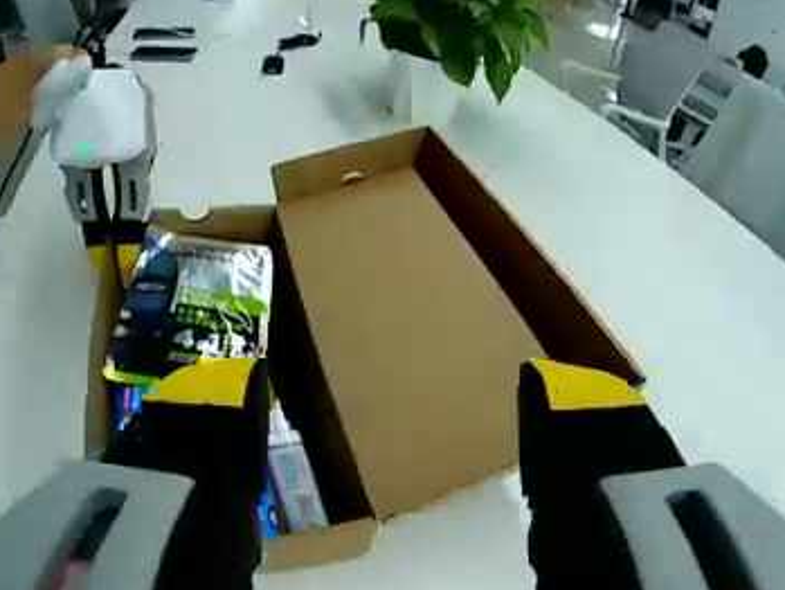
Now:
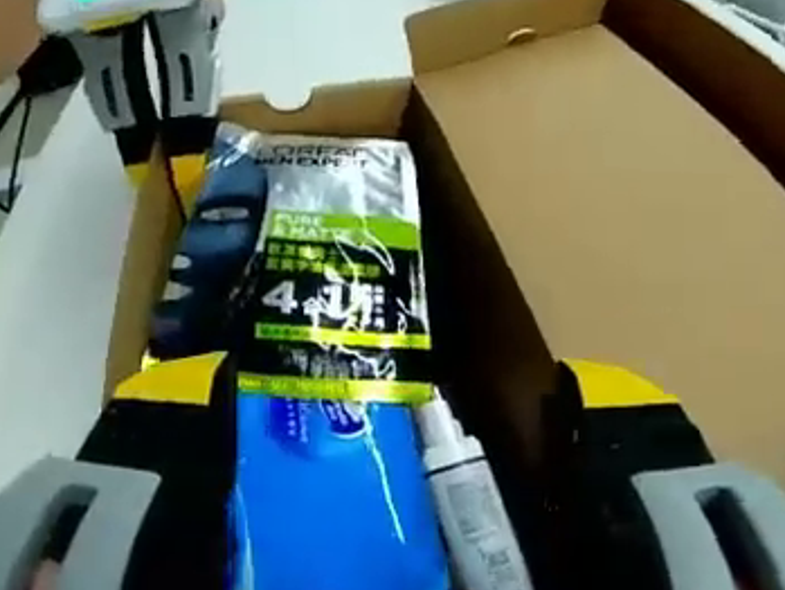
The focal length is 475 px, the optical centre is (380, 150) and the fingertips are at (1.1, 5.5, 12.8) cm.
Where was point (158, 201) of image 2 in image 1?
[109, 275]
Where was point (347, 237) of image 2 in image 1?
[225, 306]
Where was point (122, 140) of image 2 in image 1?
[86, 229]
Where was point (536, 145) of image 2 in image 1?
[343, 258]
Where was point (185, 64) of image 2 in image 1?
[132, 186]
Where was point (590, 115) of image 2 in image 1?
[383, 240]
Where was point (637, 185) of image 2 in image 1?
[400, 288]
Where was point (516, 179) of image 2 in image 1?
[324, 279]
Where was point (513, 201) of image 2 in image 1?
[329, 295]
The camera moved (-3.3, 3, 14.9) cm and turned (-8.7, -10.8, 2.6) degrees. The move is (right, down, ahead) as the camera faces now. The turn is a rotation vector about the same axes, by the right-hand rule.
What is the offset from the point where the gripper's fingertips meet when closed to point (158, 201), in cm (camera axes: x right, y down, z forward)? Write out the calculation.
Same point in image 1: (109, 275)
Lens distortion: too large to triangulate
Estimated depth ~ 22.4 cm
Right of the camera ~ -11.4 cm
Down from the camera ~ 2.6 cm
From the fingertips = (right, down, depth) - fingertips = (-11.4, 2.6, 22.4) - (1.1, 5.5, 12.8) = (-12.5, -2.9, 9.6) cm
Between the fingers? no
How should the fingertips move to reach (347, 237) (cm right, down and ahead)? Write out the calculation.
Same point in image 1: (225, 306)
Lens distortion: too large to triangulate
Estimated depth ~ 22.6 cm
Right of the camera = (x - centre x) * depth / focal length = (347 - 380) * 22.6 / 475 = -1.6 cm
Down from the camera = (y - centre y) * depth / focal length = (237 - 150) * 22.6 / 475 = 4.1 cm
From the fingertips = (right, down, depth) - fingertips = (-1.6, 4.1, 22.6) - (1.1, 5.5, 12.8) = (-2.7, -1.4, 9.8) cm
Between the fingers? no
